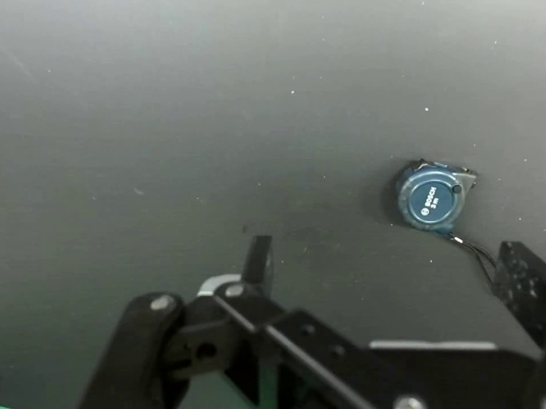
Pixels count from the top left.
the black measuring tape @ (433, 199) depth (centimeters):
35.6
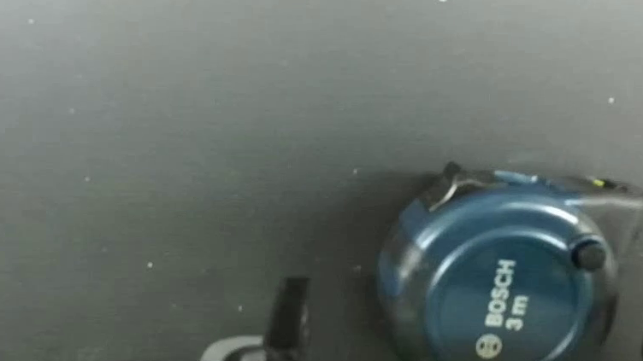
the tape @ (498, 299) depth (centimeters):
15.1
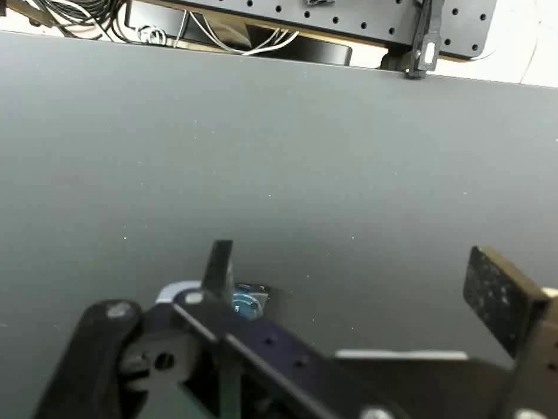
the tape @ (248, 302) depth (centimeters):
48.9
